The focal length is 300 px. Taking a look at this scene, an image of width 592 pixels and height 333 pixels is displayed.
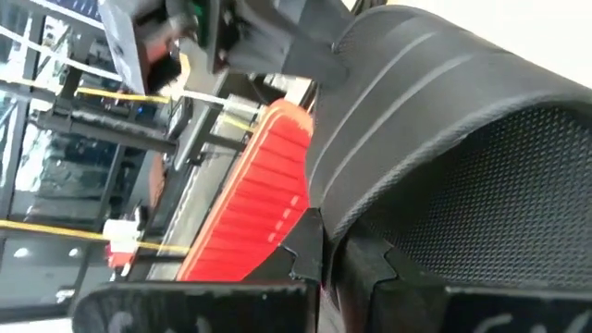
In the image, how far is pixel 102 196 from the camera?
12.513ft

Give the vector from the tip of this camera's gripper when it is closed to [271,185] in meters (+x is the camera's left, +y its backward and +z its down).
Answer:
(0.061, -0.452, 0.010)

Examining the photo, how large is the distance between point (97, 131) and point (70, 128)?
72mm

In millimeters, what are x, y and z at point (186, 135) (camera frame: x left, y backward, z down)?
(398, -1058, -121)

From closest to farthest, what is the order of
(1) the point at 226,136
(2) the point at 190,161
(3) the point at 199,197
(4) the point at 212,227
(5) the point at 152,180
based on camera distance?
(4) the point at 212,227 < (2) the point at 190,161 < (5) the point at 152,180 < (1) the point at 226,136 < (3) the point at 199,197

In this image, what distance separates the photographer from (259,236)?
2.028ft

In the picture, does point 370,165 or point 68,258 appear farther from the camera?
point 68,258

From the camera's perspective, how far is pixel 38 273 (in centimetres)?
400.3

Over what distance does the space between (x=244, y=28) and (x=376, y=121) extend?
115 mm

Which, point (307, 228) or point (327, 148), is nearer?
point (307, 228)

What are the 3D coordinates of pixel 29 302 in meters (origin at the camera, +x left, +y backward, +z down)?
(3.764, -4.143, 1.847)

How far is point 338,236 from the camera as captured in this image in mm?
83

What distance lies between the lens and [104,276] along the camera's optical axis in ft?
14.613

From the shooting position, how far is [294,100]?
31.74 inches

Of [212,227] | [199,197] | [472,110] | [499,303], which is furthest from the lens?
[199,197]

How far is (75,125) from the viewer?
932 millimetres

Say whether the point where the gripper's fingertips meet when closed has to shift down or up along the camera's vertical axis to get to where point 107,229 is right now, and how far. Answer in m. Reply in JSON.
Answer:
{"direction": "down", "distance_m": 0.413}

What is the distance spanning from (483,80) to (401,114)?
0.070 feet

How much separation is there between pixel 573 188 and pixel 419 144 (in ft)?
0.306

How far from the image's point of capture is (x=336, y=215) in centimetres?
8.9

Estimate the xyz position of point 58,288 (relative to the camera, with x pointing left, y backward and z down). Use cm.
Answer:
(343.6, -423.7, 169.5)

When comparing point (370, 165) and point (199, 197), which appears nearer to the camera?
point (370, 165)

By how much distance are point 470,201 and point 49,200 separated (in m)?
4.630

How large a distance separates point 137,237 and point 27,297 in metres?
3.408

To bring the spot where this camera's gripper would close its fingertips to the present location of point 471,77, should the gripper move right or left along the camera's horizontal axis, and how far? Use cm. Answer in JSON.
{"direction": "right", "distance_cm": 3.5}

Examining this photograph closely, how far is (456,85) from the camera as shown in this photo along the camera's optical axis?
0.256ft

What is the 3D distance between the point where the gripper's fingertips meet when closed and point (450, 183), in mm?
71
